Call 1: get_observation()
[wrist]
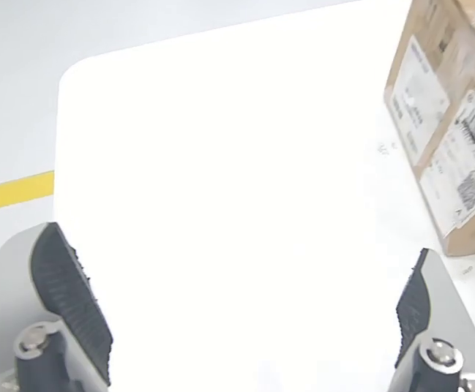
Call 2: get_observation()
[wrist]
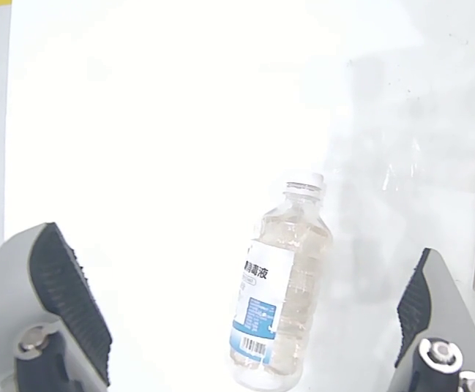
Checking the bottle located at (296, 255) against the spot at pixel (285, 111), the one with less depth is the bottle located at (296, 255).
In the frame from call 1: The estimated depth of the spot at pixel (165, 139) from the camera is 47 cm.
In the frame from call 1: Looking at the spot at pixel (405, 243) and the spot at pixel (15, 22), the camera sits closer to the spot at pixel (405, 243).
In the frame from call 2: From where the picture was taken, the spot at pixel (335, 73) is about 34 cm away.
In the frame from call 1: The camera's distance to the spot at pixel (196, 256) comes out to 38 cm.
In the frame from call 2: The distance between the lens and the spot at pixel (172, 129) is 36 cm.
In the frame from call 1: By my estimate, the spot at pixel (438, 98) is 34 cm from the camera.
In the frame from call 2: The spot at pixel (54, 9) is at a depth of 38 cm.
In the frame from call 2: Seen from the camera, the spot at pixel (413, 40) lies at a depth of 33 cm.
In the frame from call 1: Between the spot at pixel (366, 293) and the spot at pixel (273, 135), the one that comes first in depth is the spot at pixel (366, 293).
